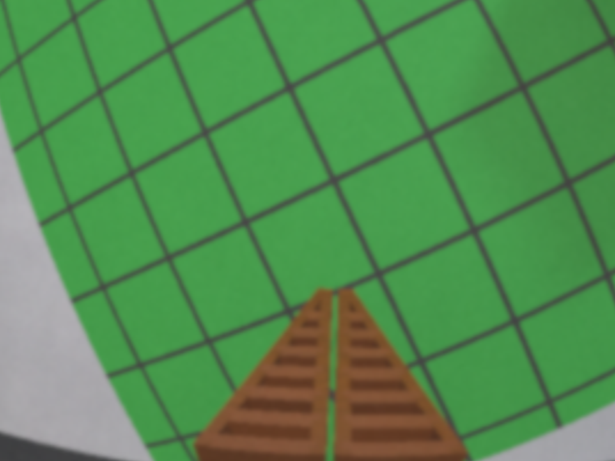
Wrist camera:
- How far away from the viewer does the spot at (134, 104) sit? (Unit: inches) Return JSON.
- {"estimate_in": 6.3}
- The spot at (524, 170) closer than 10 inches to the lens? Return JSON.
- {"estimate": true}
- Give the depth of the spot at (492, 384) relative to the camera. (Unit: inches) Return JSON.
- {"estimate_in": 5.8}
- Which of the two, the spot at (505, 260) or the spot at (301, 329), is further from the camera? Return JSON.
- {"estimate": "spot at (505, 260)"}
- Estimate the distance that separates the spot at (505, 260) and the spot at (524, 170). (Unit: inches) Return JSON.
- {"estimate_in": 1.0}
- please estimate depth for the spot at (368, 147)
(Unit: inches) Return JSON.
- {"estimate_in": 5.7}
